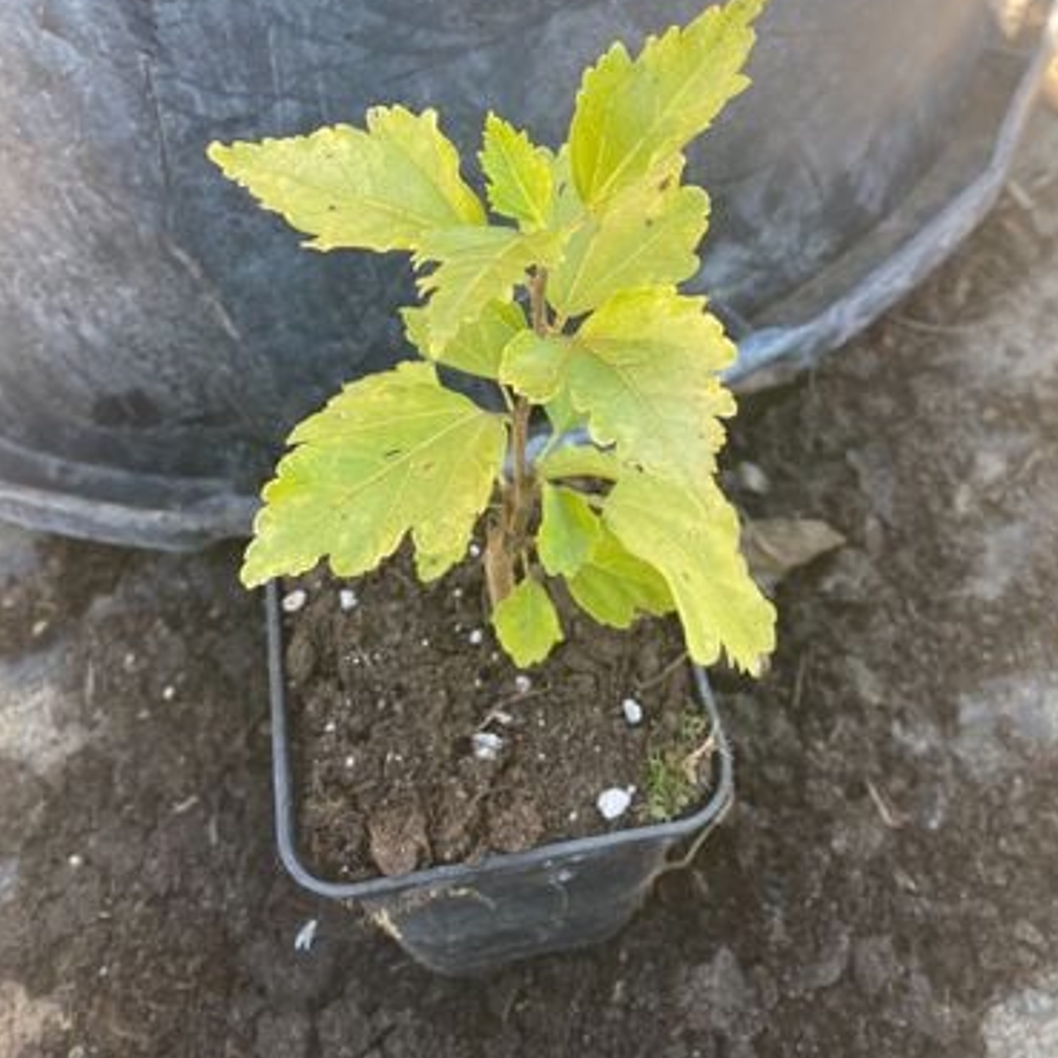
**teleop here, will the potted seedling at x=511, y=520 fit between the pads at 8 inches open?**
Yes

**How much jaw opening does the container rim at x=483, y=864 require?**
4 inches

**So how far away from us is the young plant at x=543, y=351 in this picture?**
15 inches

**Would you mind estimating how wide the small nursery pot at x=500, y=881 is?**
3 inches

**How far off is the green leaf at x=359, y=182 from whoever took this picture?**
15 inches

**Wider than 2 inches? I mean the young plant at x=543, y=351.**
Yes

